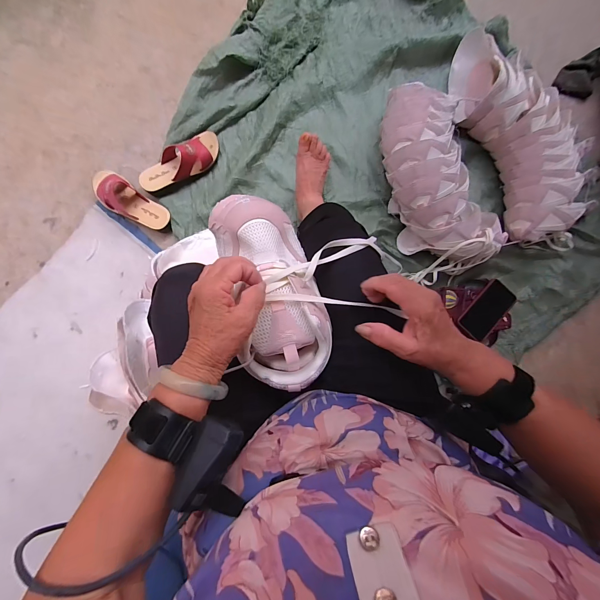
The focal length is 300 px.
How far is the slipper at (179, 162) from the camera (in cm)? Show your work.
Edges: (138, 179), (219, 146)
True span across the view ≈ 22.3 cm
Apparent span = √((219 - 138)² + (179 - 146)²) = 87 px
Depth = focal length · true span / apparent span = 300 · 22.3 / 87 = 76.9 cm
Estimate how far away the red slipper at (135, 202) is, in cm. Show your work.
Edges: (93, 177), (165, 228)
True span across the view ≈ 22.5 cm
Apparent span = √((165 - 93)² + (228 - 177)²) = 88 px
Depth = focal length · true span / apparent span = 300 · 22.5 / 88 = 76.7 cm
